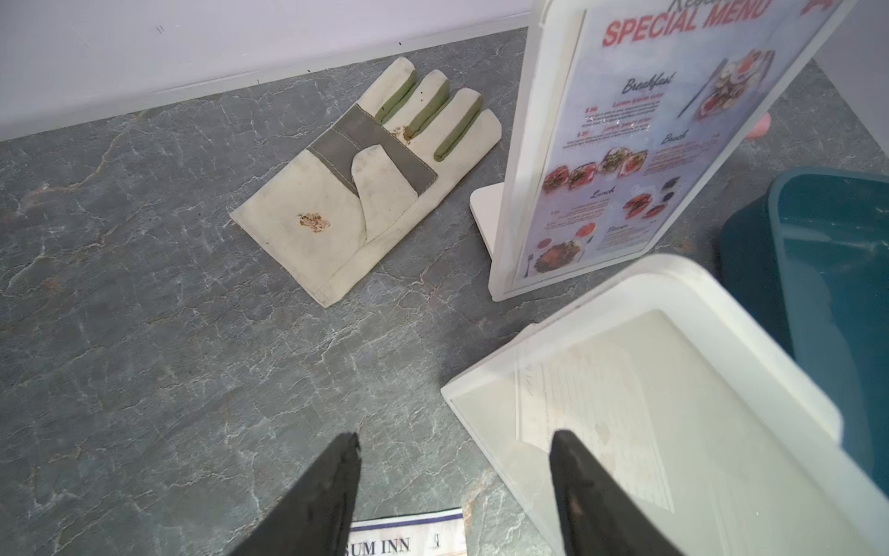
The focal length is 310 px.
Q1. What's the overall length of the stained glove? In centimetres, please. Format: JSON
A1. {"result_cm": 24.4}

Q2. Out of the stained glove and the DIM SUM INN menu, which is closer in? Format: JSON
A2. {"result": "DIM SUM INN menu"}

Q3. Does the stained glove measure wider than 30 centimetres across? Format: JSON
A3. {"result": false}

